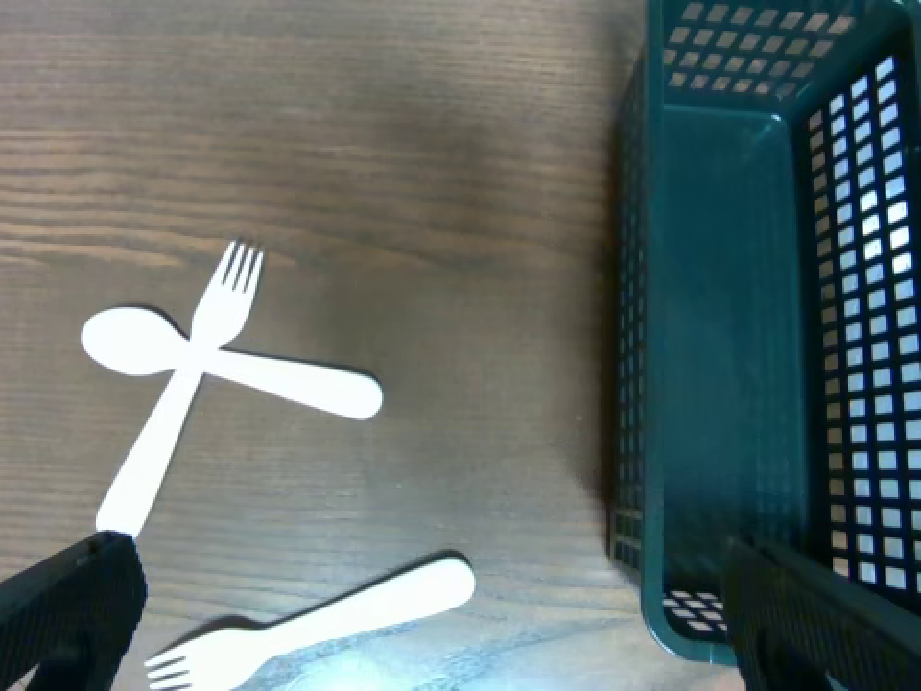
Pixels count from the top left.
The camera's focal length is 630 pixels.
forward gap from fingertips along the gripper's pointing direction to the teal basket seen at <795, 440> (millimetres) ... 199
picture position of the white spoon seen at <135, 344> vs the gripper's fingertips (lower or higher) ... higher
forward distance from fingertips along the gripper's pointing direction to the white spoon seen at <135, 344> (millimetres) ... 221
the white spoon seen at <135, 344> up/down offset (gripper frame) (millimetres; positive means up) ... -69
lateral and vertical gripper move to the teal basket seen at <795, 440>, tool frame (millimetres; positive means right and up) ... 195, -114
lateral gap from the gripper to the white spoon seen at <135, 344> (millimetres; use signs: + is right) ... -150
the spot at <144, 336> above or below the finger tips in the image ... above
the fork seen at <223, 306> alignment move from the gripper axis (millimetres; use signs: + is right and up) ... -105, -54
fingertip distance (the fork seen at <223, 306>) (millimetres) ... 263
